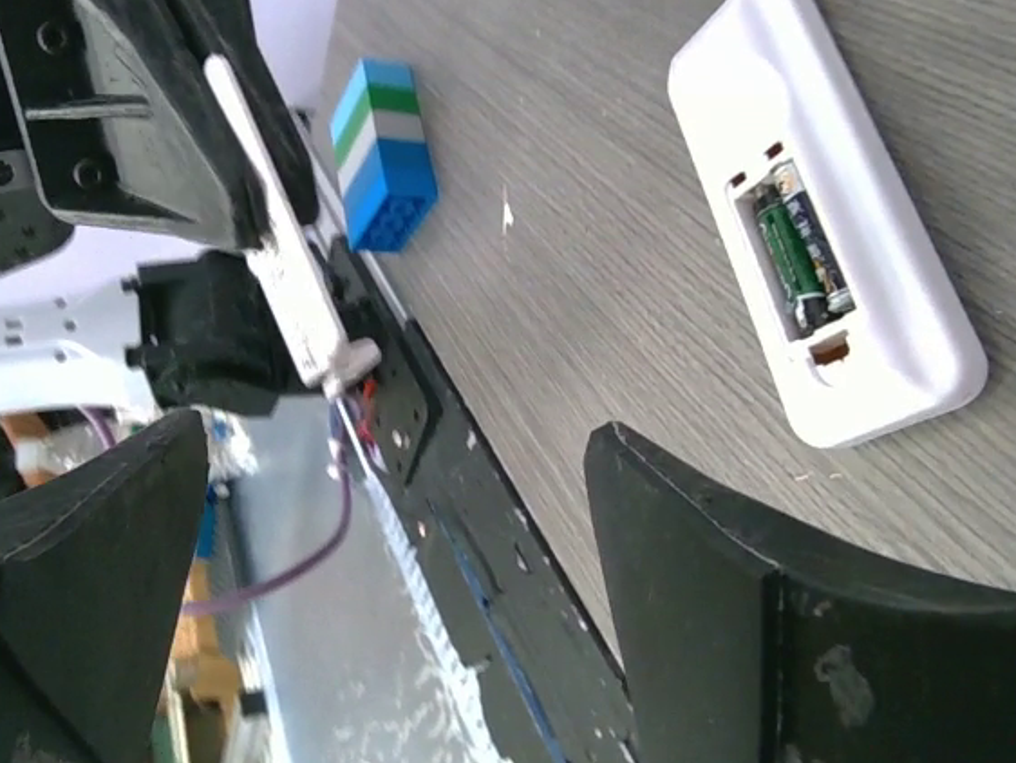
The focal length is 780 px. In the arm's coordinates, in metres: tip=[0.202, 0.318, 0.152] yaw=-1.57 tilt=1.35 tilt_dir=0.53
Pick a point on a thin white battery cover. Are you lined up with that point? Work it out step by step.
Thin white battery cover: at (273, 223)
Spot straight below the gripper: (833, 433)
Offset right in the picture ≈ 0.014 m (measured parallel to the ground, though from here the point appears left of the landing spot)
Offset up in the picture ≈ 0.034 m
Picture right, in the arm's axes = (cos(yaw), sin(yaw)) = (cos(-1.57), sin(-1.57)) = (0.001, -1.000)
Picture up, in the arm's axes = (-sin(yaw), cos(yaw)) = (1.000, 0.001)
Move = offset right × picture right + offset up × picture up = 0.014 × (0.001, -1.000) + 0.034 × (1.000, 0.001) = (0.034, -0.014) m
Target = tip + move = (0.202, 0.318) + (0.034, -0.014) = (0.236, 0.304) m
Length of the move = √(0.034² + (-0.014)²) = 0.037 m
Lined up (within 0.02 m)? 0.037 ≥ 0.02, so no
